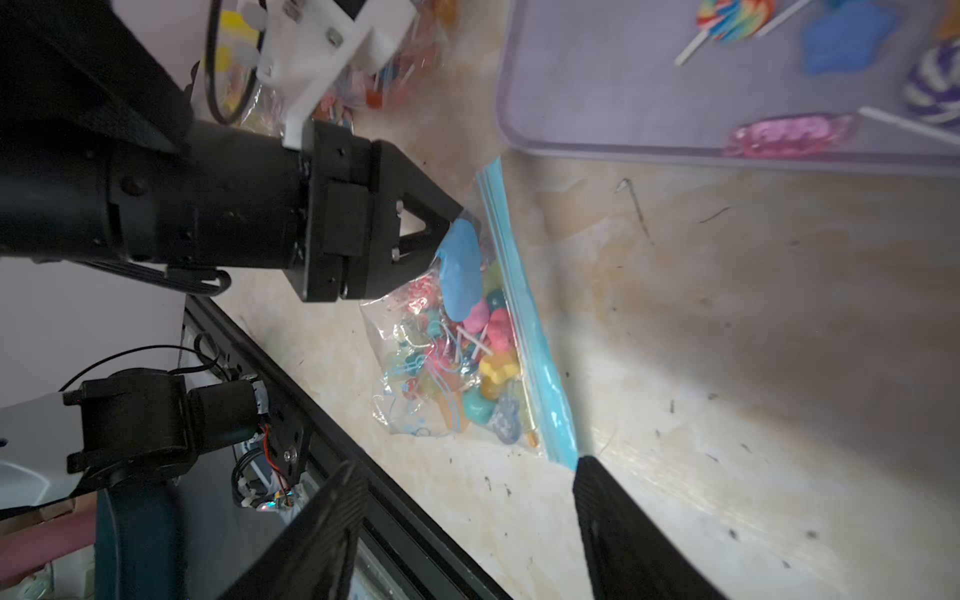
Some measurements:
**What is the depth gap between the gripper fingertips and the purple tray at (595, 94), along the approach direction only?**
The remaining forward travel before the fingers are even with the purple tray at (595, 94) is 14.9 cm.

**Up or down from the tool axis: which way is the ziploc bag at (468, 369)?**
In the gripper's own frame, pointing straight at the ziploc bag at (468, 369) requires the gripper to move down.

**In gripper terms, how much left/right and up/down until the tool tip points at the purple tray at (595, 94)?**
The alignment correction needed for the purple tray at (595, 94) in the end effector's frame is 6.8 cm right and 9.5 cm up.

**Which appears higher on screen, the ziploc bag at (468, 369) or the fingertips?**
In the photo, the ziploc bag at (468, 369) appears higher than the fingertips.

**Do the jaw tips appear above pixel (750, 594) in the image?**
Yes.

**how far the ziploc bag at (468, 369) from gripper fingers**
The distance separating the ziploc bag at (468, 369) from the fingertips is 12.7 cm.

